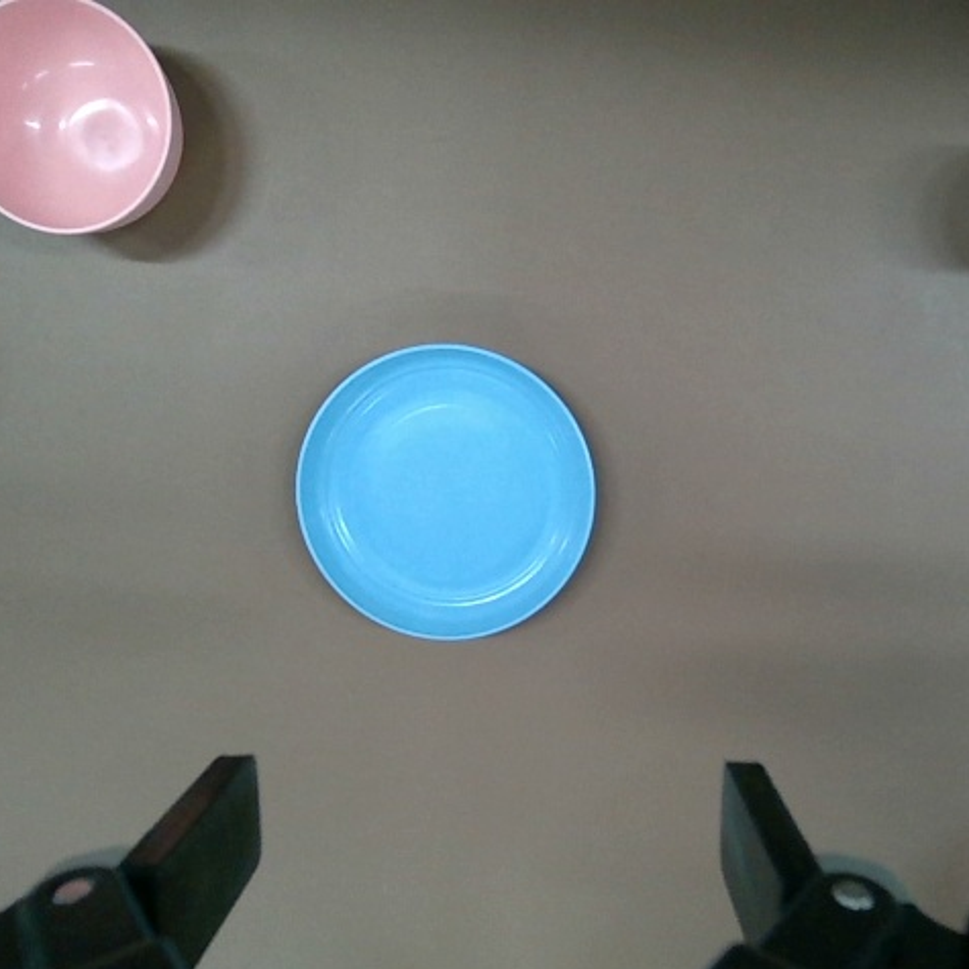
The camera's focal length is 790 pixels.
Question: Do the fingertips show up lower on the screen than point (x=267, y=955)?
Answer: No.

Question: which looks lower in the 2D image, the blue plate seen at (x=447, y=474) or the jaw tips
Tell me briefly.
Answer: In the 2D image, the jaw tips appear lower than the blue plate seen at (x=447, y=474).

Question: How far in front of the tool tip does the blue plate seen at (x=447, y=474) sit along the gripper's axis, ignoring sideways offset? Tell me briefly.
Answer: 38 cm or so.

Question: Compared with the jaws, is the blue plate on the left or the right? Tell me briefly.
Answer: Going by the photo, left.

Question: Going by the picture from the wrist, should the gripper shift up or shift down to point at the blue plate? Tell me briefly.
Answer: Up.

